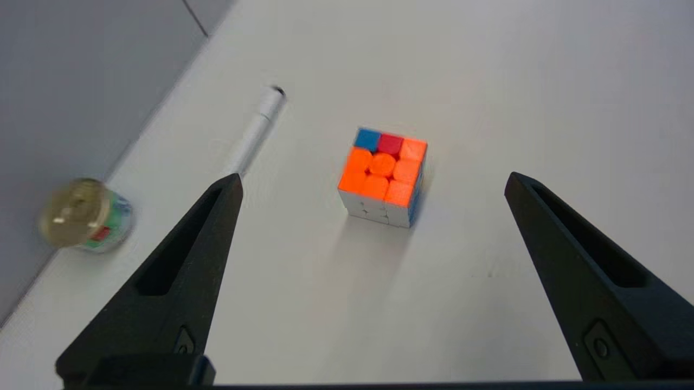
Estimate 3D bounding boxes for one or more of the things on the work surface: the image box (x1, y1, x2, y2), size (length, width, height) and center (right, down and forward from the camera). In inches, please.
- rubik's cube: [338, 128, 427, 227], [2.4, 2.3, 2.2], [1.3, -0.3, 11.3] in
- white marker pen: [221, 86, 286, 178], [4.1, 0.7, 0.6], [-3.6, -2.5, 14.0] in

